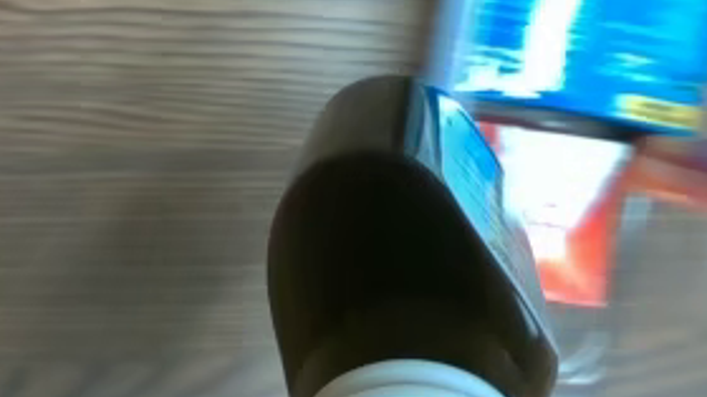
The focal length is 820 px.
Relative to the camera, the point at column 390, row 59 sits at a depth of 14 in.
The distance between the lens and the point at column 236, row 89 is 14 in.
Taking depth into account, the point at column 89, row 307 and the point at column 236, row 89 are 4 in apart.
Measured point to point, the point at column 390, row 59 and the point at column 188, row 201 are 4 in apart.
Along the camera's viewing axis, the point at column 132, row 79 is 14 in out.
The distance between the lens and the point at column 188, row 201 is 14 in.
distance from the point at column 66, row 170 to the point at column 544, row 185 is roughly 8 in
